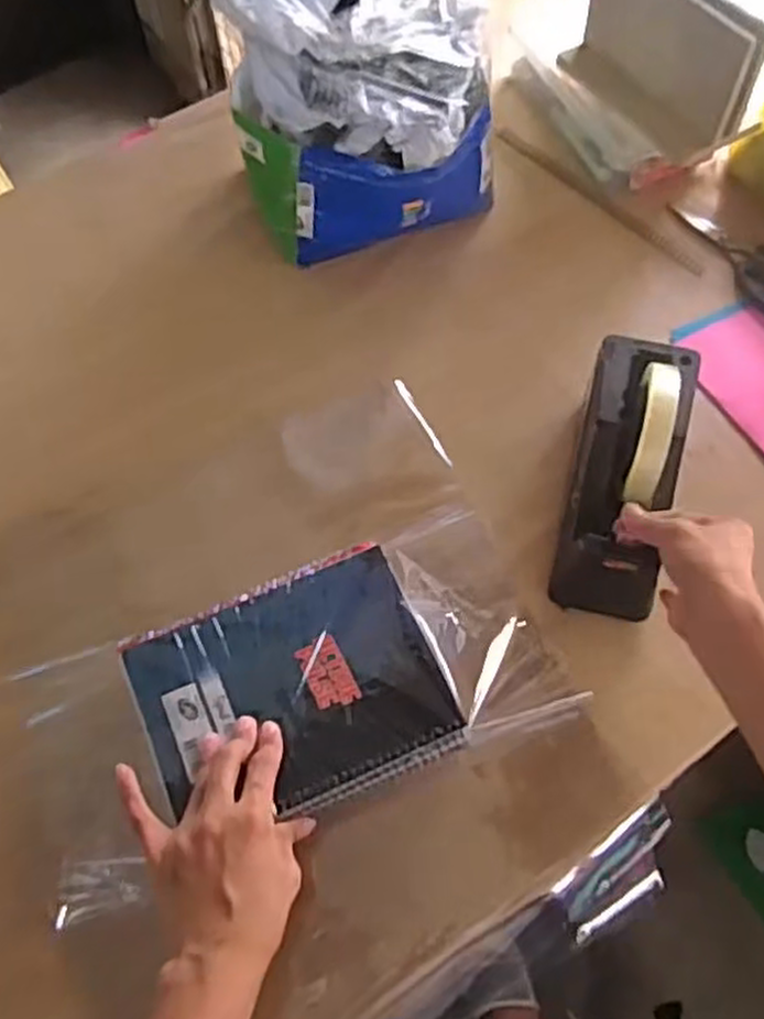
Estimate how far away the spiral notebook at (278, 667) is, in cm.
58.1
